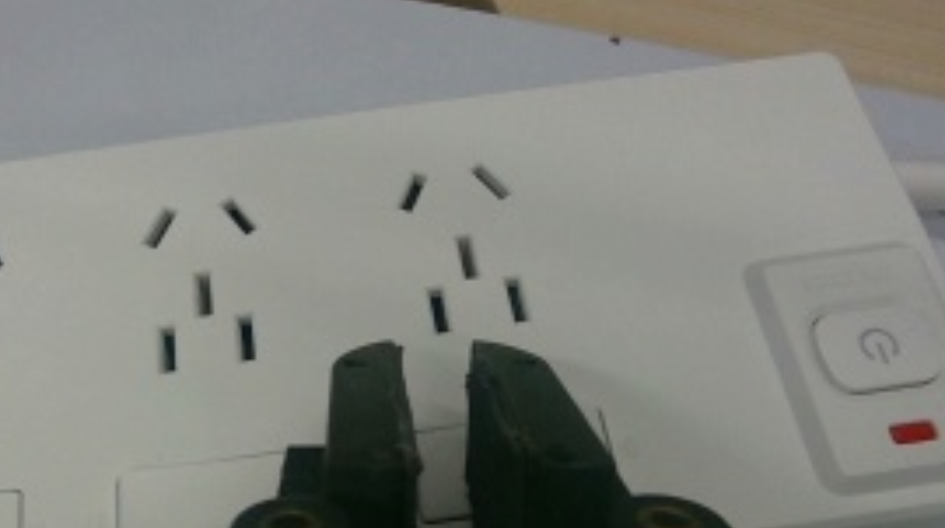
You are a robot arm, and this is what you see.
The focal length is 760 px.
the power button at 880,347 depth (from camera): 0.11 meters
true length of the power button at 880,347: 0.02 meters
